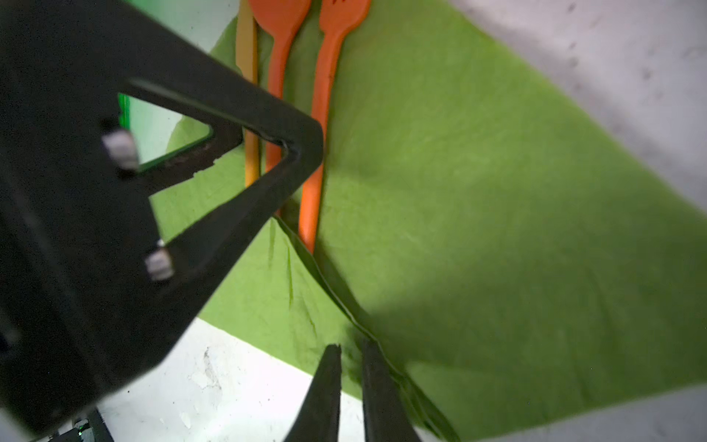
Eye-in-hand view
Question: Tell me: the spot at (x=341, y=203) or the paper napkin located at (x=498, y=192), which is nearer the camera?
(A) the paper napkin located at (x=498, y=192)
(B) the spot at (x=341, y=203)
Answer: A

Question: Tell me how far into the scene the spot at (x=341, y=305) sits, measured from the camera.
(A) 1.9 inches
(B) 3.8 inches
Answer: B

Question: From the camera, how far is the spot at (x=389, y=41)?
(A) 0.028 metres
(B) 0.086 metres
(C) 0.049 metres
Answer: B

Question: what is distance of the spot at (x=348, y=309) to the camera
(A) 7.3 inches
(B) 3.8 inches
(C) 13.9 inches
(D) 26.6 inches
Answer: B

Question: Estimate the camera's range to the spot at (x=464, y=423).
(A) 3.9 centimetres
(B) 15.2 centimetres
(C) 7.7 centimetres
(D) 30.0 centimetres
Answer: C

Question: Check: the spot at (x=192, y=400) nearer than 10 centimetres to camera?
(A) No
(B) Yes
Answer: A

